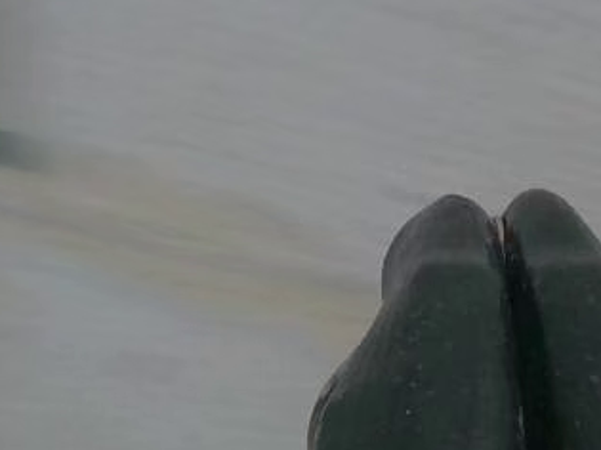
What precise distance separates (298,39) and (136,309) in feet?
0.297

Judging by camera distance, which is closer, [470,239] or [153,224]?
[470,239]

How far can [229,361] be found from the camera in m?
0.209

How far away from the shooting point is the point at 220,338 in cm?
20.7

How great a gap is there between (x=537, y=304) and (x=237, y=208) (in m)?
0.124

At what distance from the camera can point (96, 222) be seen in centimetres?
20.7

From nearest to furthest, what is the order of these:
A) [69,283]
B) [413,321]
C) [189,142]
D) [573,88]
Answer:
[413,321]
[573,88]
[189,142]
[69,283]

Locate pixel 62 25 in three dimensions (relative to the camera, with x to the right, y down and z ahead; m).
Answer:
(-0.054, -0.046, 0.185)

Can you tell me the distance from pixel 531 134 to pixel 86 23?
0.336ft

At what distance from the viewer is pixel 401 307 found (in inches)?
2.79

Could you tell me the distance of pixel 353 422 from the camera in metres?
0.062

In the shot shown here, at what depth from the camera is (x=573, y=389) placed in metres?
0.062

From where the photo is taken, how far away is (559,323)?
6.6 centimetres

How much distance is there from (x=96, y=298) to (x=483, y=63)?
0.124 meters

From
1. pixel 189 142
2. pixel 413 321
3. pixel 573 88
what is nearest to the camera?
pixel 413 321

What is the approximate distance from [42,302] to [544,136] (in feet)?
0.479

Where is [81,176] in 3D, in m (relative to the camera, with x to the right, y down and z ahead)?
(-0.054, -0.012, 0.203)

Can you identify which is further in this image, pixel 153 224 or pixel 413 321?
pixel 153 224

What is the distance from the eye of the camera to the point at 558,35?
0.142 meters

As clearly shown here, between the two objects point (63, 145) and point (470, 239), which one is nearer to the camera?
point (470, 239)

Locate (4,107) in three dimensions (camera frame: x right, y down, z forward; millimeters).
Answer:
(-72, -29, 203)

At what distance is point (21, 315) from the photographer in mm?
233

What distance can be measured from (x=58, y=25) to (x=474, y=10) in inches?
3.80
